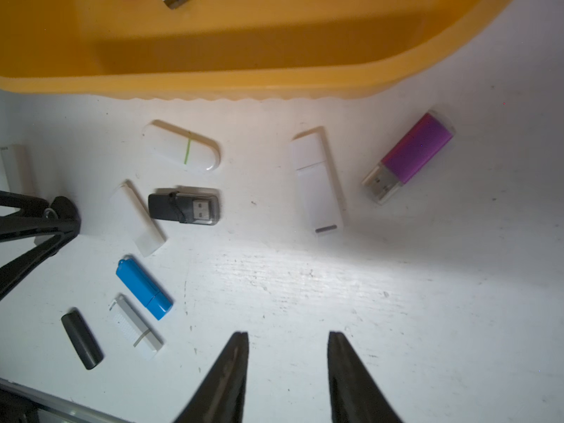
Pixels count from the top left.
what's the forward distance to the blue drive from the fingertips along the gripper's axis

Something like 0.079 metres.

